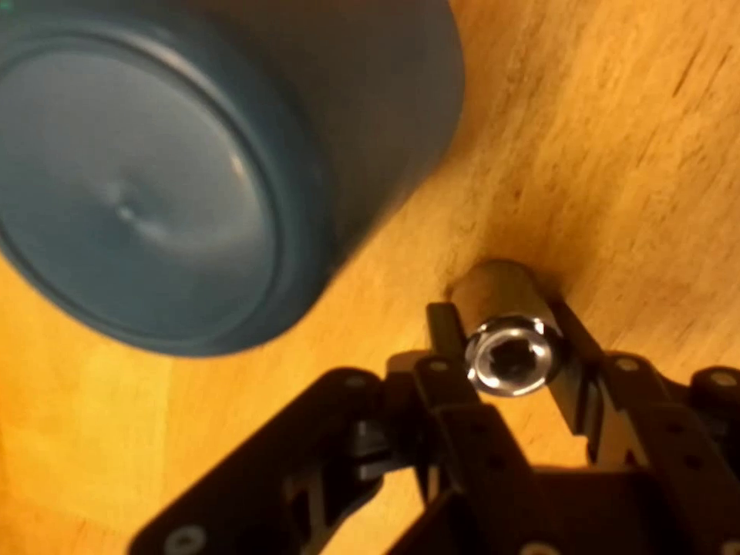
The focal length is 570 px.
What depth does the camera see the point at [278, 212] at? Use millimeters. The depth is 73 mm.
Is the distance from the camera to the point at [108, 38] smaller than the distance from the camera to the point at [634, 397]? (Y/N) Y
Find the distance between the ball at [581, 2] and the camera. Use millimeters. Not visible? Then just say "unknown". unknown
